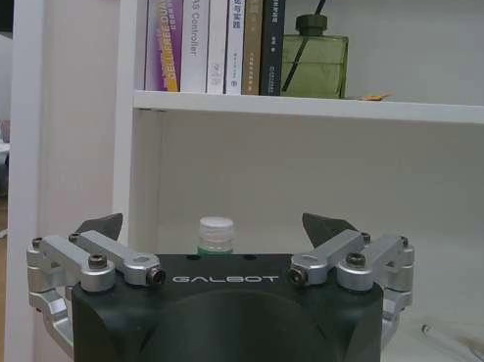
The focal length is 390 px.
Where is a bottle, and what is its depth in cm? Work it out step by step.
Position in the image: (217, 234)
Edge pixels: (199, 235), (233, 235)
Apparent span = 233 - 199 = 34 px
Actual span ~ 3.8 cm
Depth = focal length * actual span / apparent span = 390 * 3.8 / 34 = 43.6 cm
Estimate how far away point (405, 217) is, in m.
0.63
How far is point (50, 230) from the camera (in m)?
0.67
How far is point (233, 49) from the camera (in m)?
0.45
